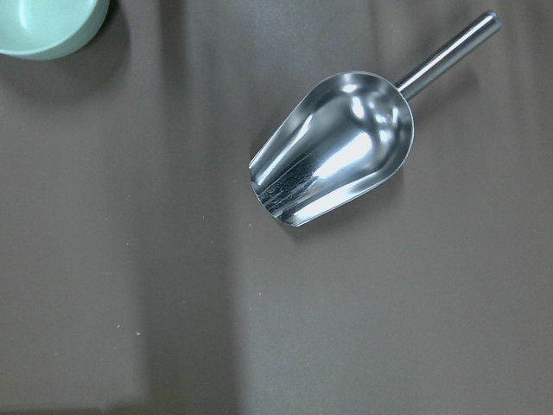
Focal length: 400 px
- What's the length of the vector from the surface at [371, 147] to the surface at [443, 260]? Measure in mm. Tell me briefly.
- About 124 millimetres.
- What depth would a depth sensor at the camera report for the surface at [200, 332]? Measure in mm. Tell me briefly.
- Maybe 368 millimetres.
- At what distance from the camera does the surface at [278, 365] appear? Measure in mm. Tell me briefly.
- Its depth is about 366 millimetres.
- From this vantage point, how far off is the surface at [392, 229]? Measure in mm. Tell me briefly.
- It's about 366 millimetres away.
